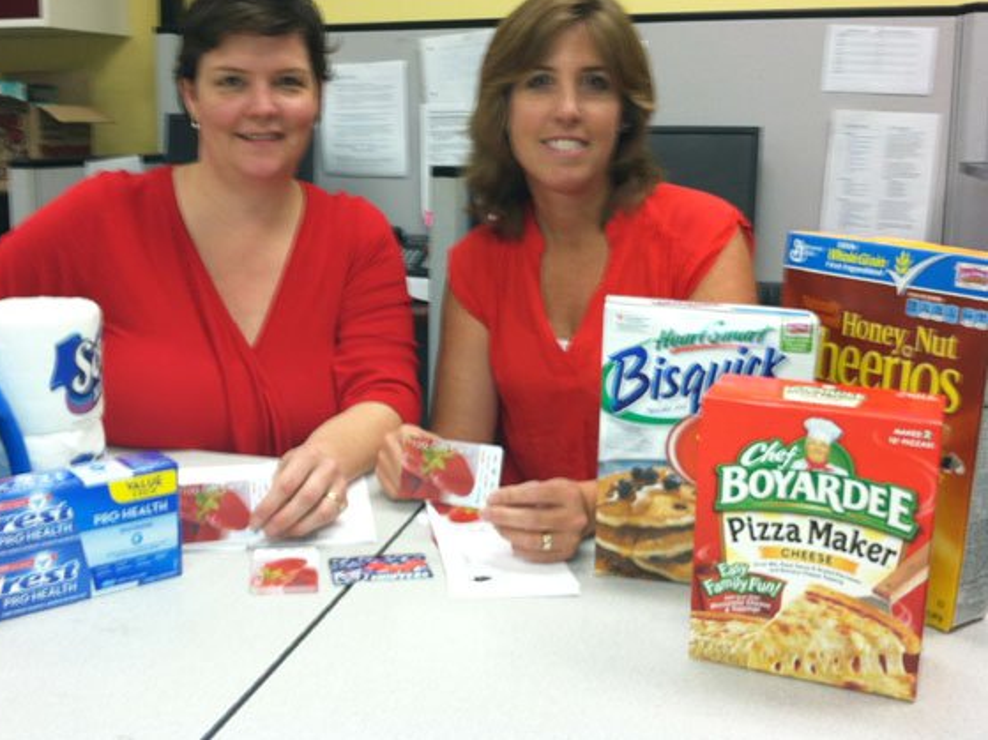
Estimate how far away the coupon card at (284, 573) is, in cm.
98.9
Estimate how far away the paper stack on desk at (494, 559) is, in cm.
100.0
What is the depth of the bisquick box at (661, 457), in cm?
94.6
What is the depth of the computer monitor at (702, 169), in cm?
224.8
